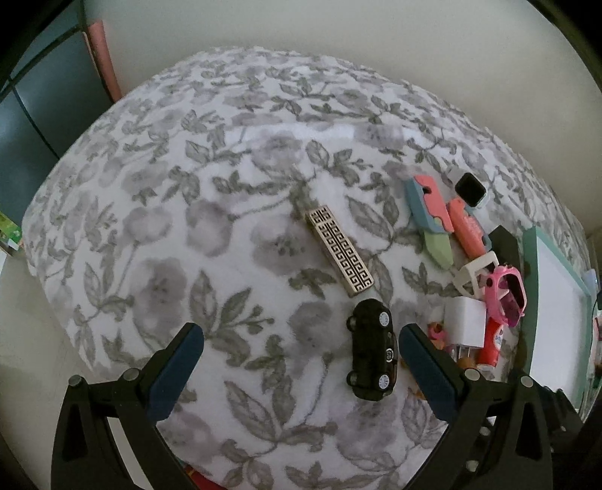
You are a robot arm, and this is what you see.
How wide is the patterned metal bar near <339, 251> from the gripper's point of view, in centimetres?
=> 2.3cm, roughly.
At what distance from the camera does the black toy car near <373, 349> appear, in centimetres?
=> It's about 14.4cm away.
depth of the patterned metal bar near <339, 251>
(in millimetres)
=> It's 183mm away.
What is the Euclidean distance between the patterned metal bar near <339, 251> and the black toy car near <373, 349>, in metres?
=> Around 0.080m.
